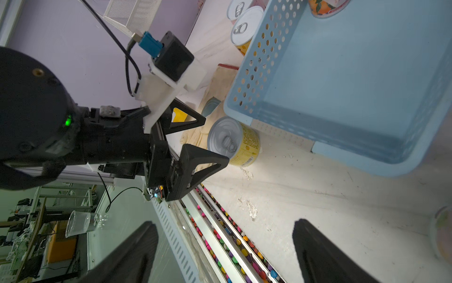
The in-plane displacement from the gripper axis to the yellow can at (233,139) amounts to 1.4 centimeters to the right and 2.9 centimeters down.
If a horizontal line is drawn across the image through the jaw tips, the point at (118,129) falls above it.
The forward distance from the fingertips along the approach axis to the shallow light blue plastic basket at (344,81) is 17.5 centimeters.
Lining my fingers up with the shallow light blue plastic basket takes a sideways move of 17.1 centimeters to the right.
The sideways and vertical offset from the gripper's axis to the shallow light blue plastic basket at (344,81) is 17.1 centimeters to the right and 5.5 centimeters up.
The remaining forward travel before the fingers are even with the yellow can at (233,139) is 16.5 centimeters.
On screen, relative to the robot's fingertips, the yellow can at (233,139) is higher.
